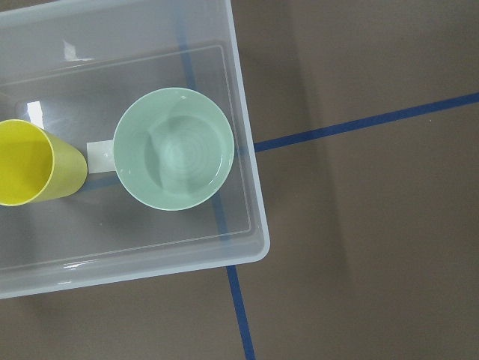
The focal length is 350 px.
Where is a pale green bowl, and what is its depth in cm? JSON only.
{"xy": [174, 157], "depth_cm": 38.1}
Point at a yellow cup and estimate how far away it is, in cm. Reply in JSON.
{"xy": [30, 164], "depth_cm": 37.1}
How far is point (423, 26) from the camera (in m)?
0.38
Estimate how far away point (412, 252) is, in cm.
36.4
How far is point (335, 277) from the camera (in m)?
0.37
